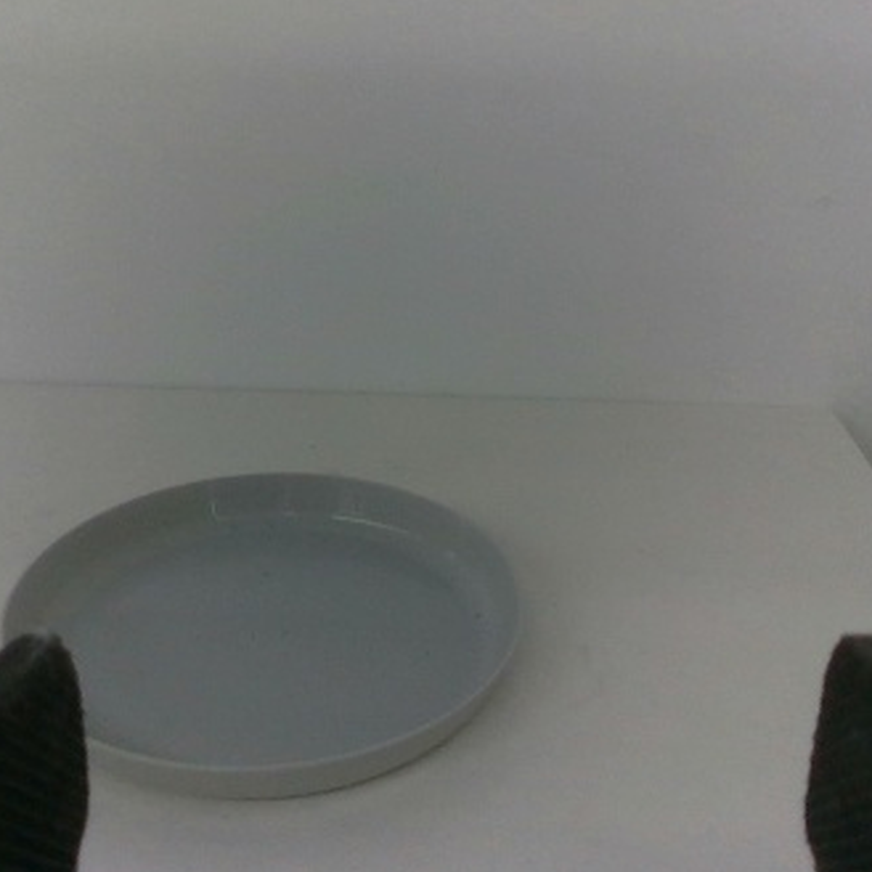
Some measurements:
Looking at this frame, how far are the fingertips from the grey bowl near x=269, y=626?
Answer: 13.4 inches
